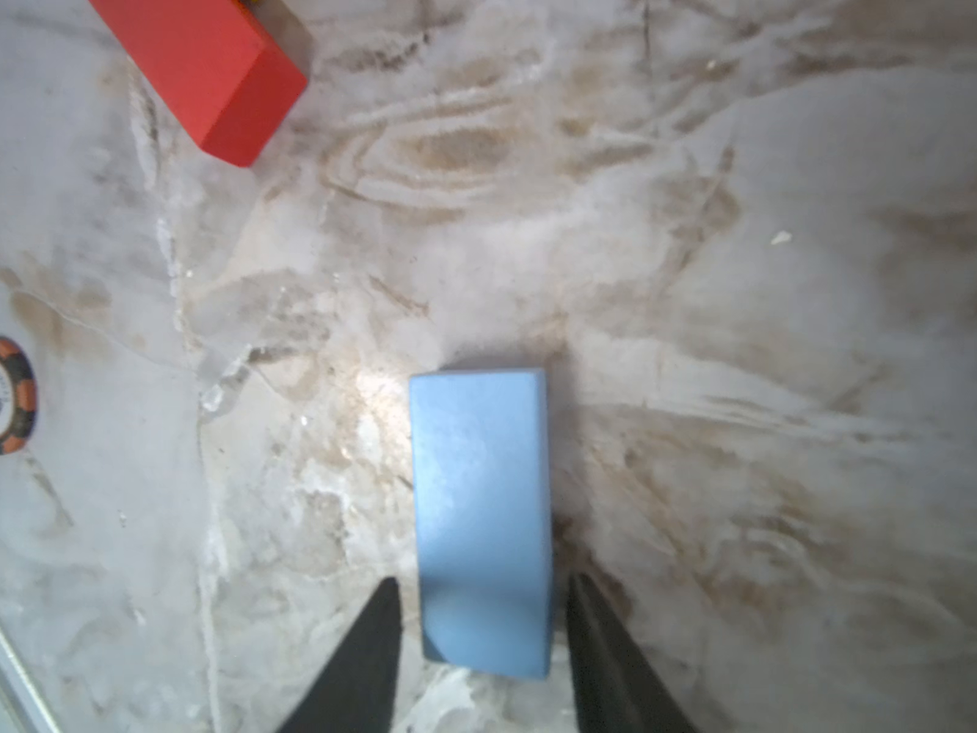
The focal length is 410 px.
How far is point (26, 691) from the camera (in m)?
0.155
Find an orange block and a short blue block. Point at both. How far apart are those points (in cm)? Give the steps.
Orange block: pixel (207, 57), depth ≈ 9.9 cm
Short blue block: pixel (477, 413), depth ≈ 8.4 cm
Offset in the image plane ≈ 10.2 cm
Depth offset = 9.9 − 8.4 = 1.5 cm
Straight-line distance = √(offset in the image plane² + depth offset²) = √(10.2² + 1.5²) = 10.3 cm
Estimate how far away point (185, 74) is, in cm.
10.2
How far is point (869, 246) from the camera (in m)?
0.079
